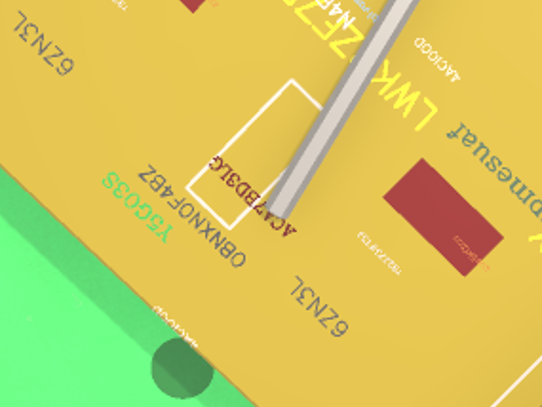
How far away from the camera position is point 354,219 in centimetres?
21.3

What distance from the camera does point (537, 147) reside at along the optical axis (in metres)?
0.207

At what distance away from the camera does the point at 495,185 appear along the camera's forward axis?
20.9cm

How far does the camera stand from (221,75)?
211 millimetres

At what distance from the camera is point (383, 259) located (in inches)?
8.40

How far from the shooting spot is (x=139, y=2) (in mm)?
210
